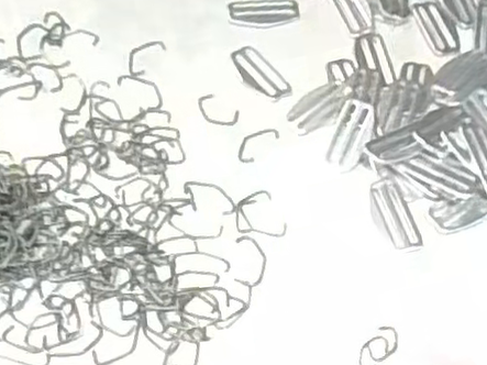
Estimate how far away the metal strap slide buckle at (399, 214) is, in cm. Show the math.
Opposite edges: (376, 180), (411, 248)
Physical size ≈ 5.4 cm
Size in pixels = √((411 - 376)² + (248 - 180)²) = 76 px
Focal length ≈ 750 px
Depth = focal length · physical size / size in pixels = 750 · 5.4 / 76 = 53.3 cm
